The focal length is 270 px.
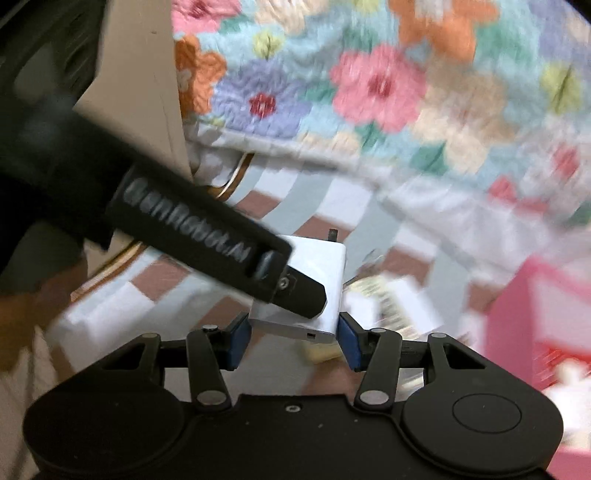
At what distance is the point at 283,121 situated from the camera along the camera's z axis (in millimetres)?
417

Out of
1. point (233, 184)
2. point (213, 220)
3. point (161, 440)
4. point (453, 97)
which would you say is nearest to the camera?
point (161, 440)

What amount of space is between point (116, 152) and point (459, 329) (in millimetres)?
352

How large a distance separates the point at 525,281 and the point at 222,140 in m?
0.497

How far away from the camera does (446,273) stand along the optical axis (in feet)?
1.140

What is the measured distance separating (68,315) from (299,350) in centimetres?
32.2

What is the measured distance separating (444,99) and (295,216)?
0.985 feet

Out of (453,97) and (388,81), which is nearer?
(453,97)

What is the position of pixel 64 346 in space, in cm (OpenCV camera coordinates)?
(-29.3, 11.7, 24.8)

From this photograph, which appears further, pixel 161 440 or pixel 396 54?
pixel 396 54

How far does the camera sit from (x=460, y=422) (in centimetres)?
4.3

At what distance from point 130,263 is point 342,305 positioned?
1.028 ft

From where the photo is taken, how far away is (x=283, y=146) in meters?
0.435

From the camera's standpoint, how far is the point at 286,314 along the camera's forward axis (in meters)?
0.127

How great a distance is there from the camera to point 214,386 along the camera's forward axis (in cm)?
6.0

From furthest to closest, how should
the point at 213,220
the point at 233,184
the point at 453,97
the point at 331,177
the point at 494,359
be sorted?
the point at 233,184
the point at 331,177
the point at 453,97
the point at 494,359
the point at 213,220

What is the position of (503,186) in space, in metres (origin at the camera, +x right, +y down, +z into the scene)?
(0.289, -0.095, 0.285)

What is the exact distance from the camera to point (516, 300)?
20.6 centimetres

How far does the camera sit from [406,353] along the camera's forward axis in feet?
0.275

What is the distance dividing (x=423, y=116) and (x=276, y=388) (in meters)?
0.405

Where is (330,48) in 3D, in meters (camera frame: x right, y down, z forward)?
(0.061, -0.333, 0.344)

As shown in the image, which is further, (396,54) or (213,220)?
(396,54)

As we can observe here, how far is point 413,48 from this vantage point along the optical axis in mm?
279
